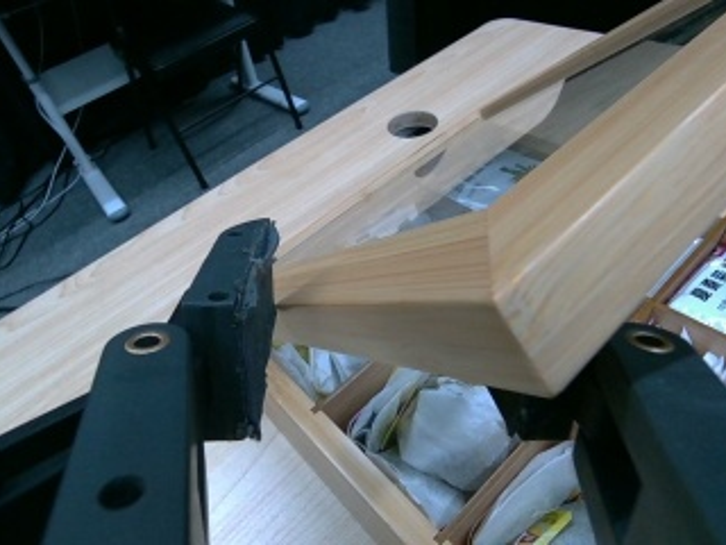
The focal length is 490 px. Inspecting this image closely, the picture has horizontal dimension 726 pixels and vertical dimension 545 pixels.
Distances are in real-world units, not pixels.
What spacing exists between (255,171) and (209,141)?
1.548 metres

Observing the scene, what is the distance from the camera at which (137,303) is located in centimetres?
37.4

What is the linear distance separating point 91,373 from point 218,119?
185.8 cm

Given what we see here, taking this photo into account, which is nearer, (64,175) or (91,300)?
(91,300)

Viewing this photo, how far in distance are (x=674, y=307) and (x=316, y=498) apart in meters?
0.195

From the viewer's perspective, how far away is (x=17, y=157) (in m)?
1.807

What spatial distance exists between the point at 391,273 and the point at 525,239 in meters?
0.026

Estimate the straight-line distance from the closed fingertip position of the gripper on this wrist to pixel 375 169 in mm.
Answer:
355

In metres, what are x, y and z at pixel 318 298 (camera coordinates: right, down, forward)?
(-0.009, 0.005, 0.103)

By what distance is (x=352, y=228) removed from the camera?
280 millimetres

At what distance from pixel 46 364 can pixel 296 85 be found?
77.77 inches

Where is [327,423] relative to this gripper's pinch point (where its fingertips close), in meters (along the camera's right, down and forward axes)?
(-0.013, 0.067, 0.094)

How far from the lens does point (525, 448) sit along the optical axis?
0.188 metres

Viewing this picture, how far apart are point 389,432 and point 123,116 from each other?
84.45 inches

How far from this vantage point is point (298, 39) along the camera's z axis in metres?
2.459

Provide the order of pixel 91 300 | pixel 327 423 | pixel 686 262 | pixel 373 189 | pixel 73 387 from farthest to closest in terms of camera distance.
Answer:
pixel 91 300 > pixel 73 387 > pixel 373 189 > pixel 686 262 > pixel 327 423

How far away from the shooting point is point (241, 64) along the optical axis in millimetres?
2024

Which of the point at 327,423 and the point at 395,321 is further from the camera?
the point at 327,423

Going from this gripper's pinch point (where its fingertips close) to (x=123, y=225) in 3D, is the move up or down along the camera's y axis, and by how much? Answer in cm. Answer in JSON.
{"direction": "up", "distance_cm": 15.0}

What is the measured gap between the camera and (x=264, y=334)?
9.3 centimetres

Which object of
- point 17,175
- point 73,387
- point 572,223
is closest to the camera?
point 572,223

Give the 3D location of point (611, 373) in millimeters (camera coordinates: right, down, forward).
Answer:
(37, 15, 75)

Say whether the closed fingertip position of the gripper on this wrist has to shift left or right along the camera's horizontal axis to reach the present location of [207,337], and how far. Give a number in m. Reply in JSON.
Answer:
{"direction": "left", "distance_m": 0.023}

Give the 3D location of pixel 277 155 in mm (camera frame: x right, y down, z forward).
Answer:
(-86, -118, 493)

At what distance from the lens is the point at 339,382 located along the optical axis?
0.232 m

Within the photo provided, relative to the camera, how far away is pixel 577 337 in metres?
0.067

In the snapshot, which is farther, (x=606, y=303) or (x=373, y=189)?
(x=373, y=189)
